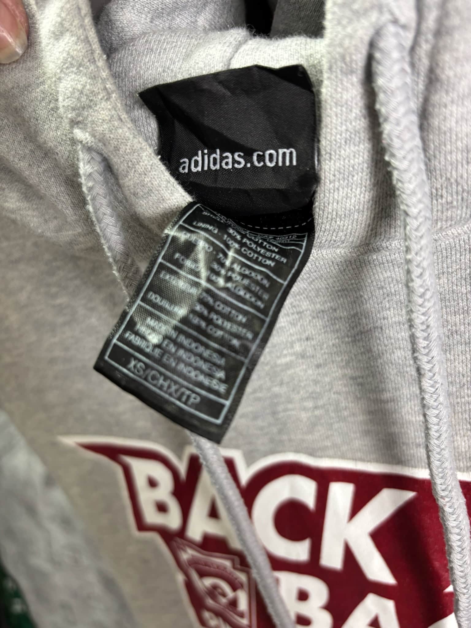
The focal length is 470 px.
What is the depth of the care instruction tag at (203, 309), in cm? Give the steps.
Edge pixels: (309, 223), (202, 437)
True size ~ 6.3 cm
Size in the image = sqrt((309 - 202)**2 + (437 - 223)**2) = 239 px
Distance = focal length * true size / size in the image = 470 * 6.3 / 239 = 12.4 cm
